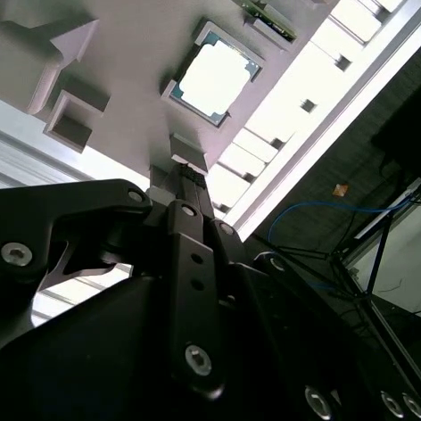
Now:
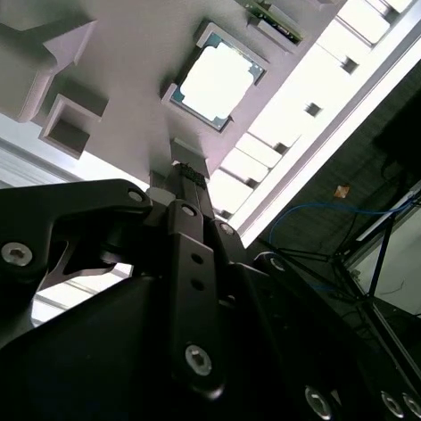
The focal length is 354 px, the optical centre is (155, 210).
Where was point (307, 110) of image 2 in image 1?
[302, 106]
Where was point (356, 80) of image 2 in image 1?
[349, 77]
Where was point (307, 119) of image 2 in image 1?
[302, 114]
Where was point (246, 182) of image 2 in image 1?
[244, 176]
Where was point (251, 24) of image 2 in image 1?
[248, 23]
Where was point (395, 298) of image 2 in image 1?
[393, 296]
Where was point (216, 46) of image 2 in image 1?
[214, 44]
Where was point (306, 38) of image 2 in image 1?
[300, 36]
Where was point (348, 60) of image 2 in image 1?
[341, 57]
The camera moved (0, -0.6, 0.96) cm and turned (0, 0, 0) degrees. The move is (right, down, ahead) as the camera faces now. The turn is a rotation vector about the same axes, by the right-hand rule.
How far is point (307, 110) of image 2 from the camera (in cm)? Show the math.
Same point in image 1: (302, 106)
Lens distortion: small
With the camera's turn undone = (302, 106) rotated by (0, 0, 0) degrees = (302, 106)
Parallax in x = 302 - 307 = -5 px, too small to triangulate
Depth by eye ≈ 28.7 cm
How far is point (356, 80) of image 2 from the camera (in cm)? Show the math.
Same point in image 1: (349, 77)
Lens distortion: small
With the camera's turn undone = (349, 77) rotated by (0, 0, 0) degrees = (349, 77)
Parallax in x = 349 - 356 = -7 px, too small to triangulate
Depth by eye ≈ 27.4 cm
